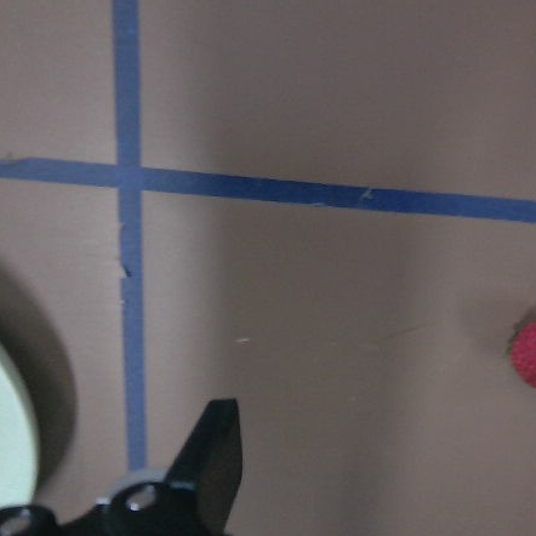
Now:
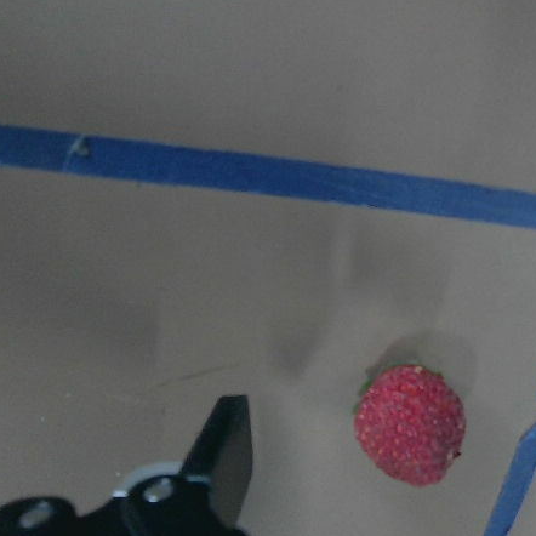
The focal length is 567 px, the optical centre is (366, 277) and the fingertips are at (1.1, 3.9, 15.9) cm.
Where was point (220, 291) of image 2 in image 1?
[432, 276]
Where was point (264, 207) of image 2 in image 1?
[463, 225]
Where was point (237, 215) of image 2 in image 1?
[447, 229]
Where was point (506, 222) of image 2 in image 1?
out of view
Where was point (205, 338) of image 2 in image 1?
[420, 306]
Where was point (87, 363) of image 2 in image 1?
[352, 323]
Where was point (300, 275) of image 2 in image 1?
[478, 265]
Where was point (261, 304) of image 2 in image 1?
[454, 284]
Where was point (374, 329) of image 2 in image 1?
[519, 298]
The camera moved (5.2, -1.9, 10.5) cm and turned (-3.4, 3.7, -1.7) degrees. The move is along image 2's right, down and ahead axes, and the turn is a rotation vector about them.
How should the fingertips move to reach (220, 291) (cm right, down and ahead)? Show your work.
Match in image 1: (432, 276)
Lens distortion: small
Corrected for the turn = (432, 276) rotated by (3.4, -3.7, 1.7) degrees = (396, 244)
Shift in x = 396 - 220 = 176 px
Pixels from centre = 396 - 366 = 30 px
Depth = (focal length × move right - pixels from centre × move ahead) / shift = (567 × 5.2 - 30 × 10.5) / 176 = (2948.4 - 315) / 176 = 2633.4 / 176 = 15.0 cm
Right of the camera = (x - centre x) × depth / focal length = (220 - 366) × 15.0 / 567 = -3.9 cm
Down from the camera = (y - centre y) × depth / focal length = (291 - 277) × 15.0 / 567 = 0.4 cm
From the fingertips = (right, down, depth) - fingertips = (-3.9, 0.4, 15.0) - (1.1, 3.9, 15.9) = (-5.0, -3.5, -0.9) cm
Would closing now pinch that exact spot? no
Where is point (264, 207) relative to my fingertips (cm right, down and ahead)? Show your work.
Match in image 1: (463, 225)
Lens distortion: small
Corrected for the turn = (463, 225) rotated by (3.4, -3.7, 1.7) degrees = (428, 194)
Shift in x = 428 - 264 = 164 px
Pixels from centre = 428 - 366 = 62 px
Depth = (focal length × move right - pixels from centre × move ahead) / shift = (567 × 5.2 - 62 × 10.5) / 164 = (2948.4 - 651) / 164 = 2297.4 / 164 = 14.0 cm
Right of the camera = (x - centre x) × depth / focal length = (264 - 366) × 14.0 / 567 = -2.5 cm
Down from the camera = (y - centre y) × depth / focal length = (207 - 277) × 14.0 / 567 = -1.7 cm
From the fingertips = (right, down, depth) - fingertips = (-2.5, -1.7, 14.0) - (1.1, 3.9, 15.9) = (-3.6, -5.6, -1.9) cm
Would closing now pinch that exact spot? no
